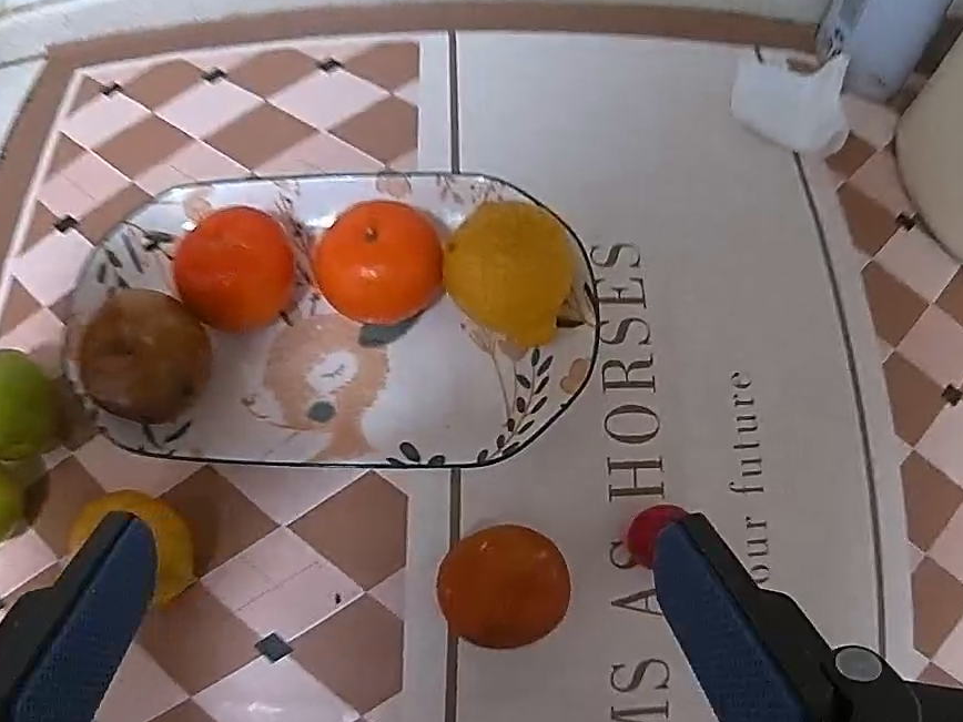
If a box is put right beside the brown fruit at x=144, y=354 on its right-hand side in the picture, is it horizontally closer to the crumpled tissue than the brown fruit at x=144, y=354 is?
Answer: Yes
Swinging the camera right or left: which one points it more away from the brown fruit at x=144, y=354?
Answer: Right
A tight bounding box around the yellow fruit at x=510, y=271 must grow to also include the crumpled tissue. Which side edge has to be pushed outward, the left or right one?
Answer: Right
